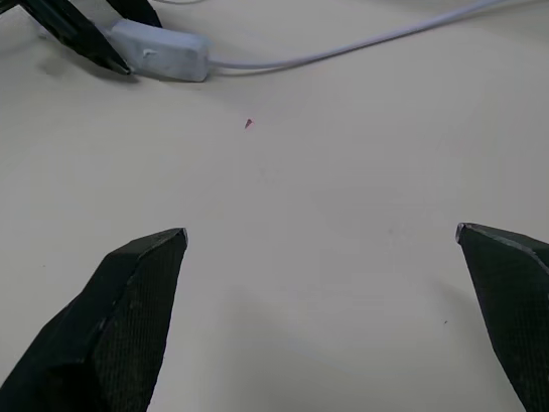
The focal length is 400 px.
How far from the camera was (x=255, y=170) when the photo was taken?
20.3 centimetres

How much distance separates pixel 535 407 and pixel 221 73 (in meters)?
0.236

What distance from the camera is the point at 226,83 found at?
248mm

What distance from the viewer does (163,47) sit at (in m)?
0.240

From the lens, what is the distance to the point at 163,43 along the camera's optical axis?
23.8 cm

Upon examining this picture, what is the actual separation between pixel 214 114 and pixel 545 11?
0.737 ft

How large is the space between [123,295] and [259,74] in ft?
0.684

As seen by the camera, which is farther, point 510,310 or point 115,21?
point 115,21

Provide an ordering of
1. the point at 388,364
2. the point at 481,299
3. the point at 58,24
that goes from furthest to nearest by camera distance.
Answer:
1. the point at 58,24
2. the point at 388,364
3. the point at 481,299

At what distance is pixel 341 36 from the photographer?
26.3 cm

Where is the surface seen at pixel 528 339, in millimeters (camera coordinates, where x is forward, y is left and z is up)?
(71, -47, -25)

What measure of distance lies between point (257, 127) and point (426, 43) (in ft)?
0.408

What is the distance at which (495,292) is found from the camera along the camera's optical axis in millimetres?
84

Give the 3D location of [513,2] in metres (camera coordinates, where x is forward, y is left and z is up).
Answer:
(0.261, -0.161, 0.138)

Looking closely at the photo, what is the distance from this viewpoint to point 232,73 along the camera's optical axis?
25.3 centimetres

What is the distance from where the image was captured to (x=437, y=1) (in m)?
0.274

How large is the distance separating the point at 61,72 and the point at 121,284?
26.4 cm

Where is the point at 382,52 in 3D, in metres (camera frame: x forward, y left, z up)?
(0.248, -0.068, 0.097)

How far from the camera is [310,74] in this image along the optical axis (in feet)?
0.799

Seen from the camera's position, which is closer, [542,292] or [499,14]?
[542,292]

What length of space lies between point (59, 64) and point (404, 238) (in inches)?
10.32

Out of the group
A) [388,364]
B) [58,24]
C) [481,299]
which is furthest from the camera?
[58,24]

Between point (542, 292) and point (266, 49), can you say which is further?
point (266, 49)
